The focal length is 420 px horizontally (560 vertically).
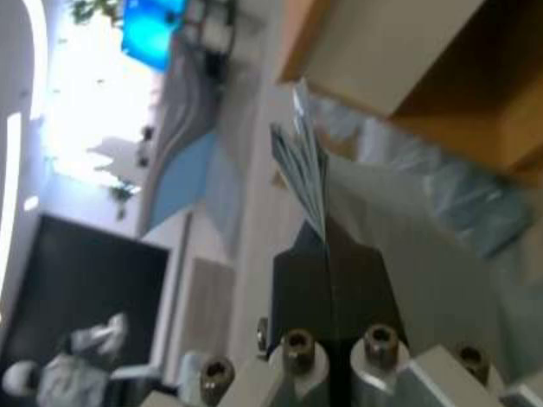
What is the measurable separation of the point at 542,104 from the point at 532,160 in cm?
6.6

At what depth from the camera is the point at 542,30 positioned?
24.01 inches

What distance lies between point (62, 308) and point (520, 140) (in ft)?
19.365

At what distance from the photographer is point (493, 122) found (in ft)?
2.150

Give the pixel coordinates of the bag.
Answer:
[306, 161]

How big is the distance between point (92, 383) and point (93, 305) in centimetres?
338.3

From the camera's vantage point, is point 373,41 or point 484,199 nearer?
point 373,41

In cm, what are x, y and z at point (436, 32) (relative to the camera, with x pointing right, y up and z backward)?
(19.4, 15.1, -48.5)

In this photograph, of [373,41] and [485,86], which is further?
[485,86]

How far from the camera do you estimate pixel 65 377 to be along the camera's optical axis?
2.491 metres

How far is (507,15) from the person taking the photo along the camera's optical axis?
26.87 inches

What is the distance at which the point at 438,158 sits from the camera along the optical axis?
2.258 feet

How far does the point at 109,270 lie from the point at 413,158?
5661mm

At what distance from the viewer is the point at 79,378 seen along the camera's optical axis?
2.506 meters

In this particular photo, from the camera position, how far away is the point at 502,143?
2.126ft

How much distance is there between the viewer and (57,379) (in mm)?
2489

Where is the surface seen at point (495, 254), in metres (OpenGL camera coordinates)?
(0.388, -0.067, -0.713)
